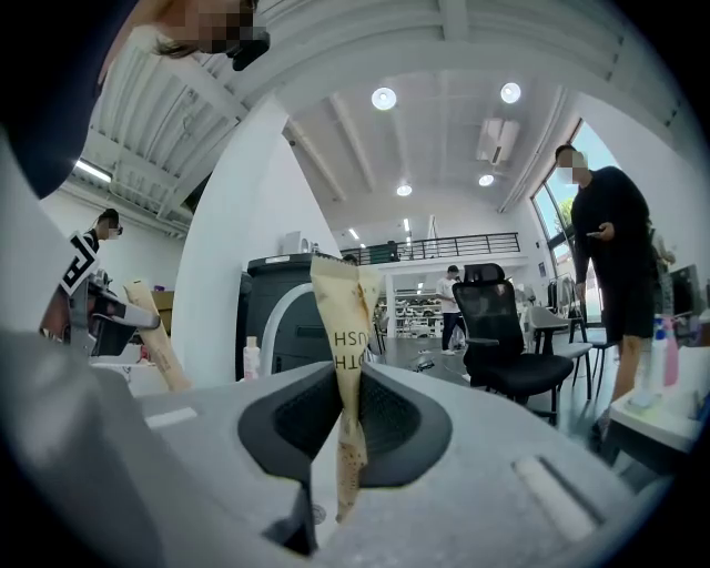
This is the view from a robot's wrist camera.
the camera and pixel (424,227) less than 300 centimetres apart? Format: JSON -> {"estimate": false}
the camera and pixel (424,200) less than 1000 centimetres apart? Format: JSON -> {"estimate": true}
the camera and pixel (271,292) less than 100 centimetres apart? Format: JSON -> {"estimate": true}
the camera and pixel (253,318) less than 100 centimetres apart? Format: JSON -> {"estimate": true}
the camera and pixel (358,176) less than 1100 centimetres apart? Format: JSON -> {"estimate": true}
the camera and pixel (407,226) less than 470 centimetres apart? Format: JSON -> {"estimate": false}
